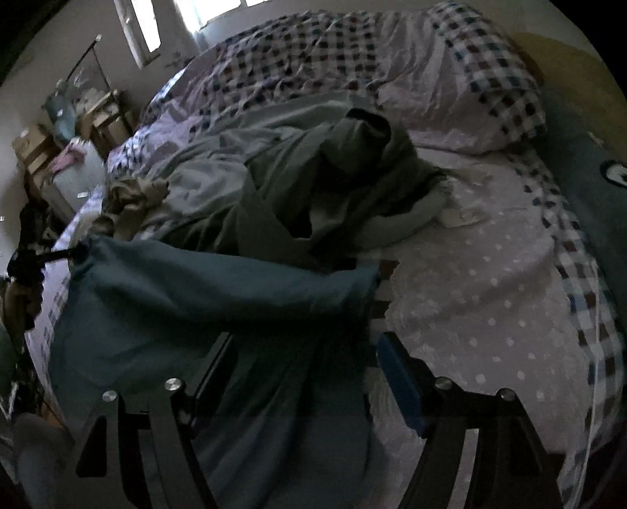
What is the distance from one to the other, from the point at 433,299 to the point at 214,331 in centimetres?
19.9

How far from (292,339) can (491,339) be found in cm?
18.0

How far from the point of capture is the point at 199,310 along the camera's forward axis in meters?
0.194

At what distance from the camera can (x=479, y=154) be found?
1.108ft

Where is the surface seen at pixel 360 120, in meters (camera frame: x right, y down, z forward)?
(0.054, -0.159, 0.213)

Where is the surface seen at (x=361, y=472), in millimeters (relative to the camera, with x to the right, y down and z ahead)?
(36, 137, 119)

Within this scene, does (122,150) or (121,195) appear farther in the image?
(122,150)

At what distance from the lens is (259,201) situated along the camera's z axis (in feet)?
0.710

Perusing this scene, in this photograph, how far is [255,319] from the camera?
0.589 ft

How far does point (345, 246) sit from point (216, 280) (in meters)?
0.132

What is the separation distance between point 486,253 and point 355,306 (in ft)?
0.601

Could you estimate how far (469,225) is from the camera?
24.7cm

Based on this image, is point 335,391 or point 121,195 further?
point 121,195

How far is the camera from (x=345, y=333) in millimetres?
184

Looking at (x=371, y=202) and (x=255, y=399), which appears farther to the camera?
(x=371, y=202)

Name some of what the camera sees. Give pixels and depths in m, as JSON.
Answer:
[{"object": "bed", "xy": [490, 282], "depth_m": 0.196}]

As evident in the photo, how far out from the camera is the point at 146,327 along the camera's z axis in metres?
0.203

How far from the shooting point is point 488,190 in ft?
0.916
